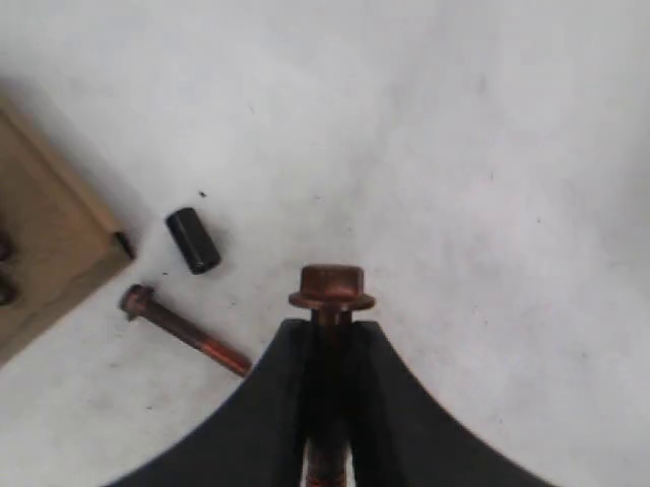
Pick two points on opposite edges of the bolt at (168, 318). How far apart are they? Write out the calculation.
Actual size ≈ 6.9 cm
Edges: (124, 296), (245, 357)
Apparent size = √((245 − 124)² + (357 − 296)²) = 136 px
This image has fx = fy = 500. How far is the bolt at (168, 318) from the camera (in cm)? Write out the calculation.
Distance = focal length × actual size ÷ apparent size = 500 × 6.9 ÷ 136 = 25.4 cm
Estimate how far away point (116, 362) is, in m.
0.258
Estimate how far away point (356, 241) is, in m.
0.289
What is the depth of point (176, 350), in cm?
26.3
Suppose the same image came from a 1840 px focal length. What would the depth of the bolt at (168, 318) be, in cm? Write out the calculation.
Distance = focal length × actual size ÷ apparent size = 1840 × 6.9 ÷ 136 = 93.4 cm
